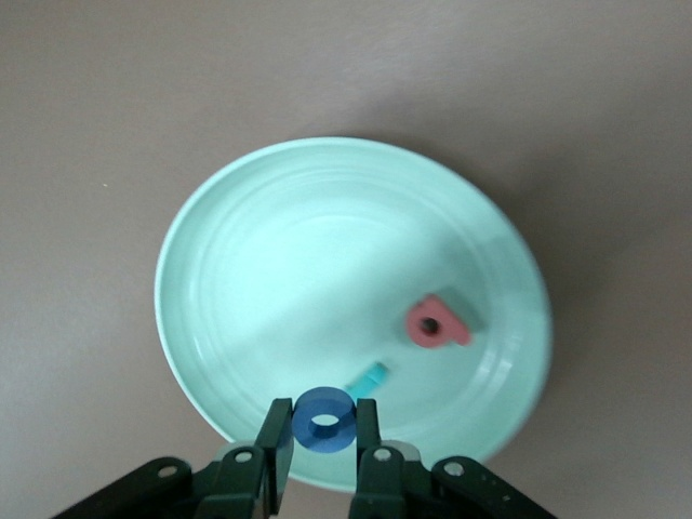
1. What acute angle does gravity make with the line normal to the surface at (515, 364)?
32°.
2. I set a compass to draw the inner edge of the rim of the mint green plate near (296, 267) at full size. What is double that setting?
18.3 cm.
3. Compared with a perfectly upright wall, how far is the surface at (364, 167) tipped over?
54°.
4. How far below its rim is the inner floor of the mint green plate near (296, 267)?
2.1 cm.
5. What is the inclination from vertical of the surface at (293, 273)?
89°.
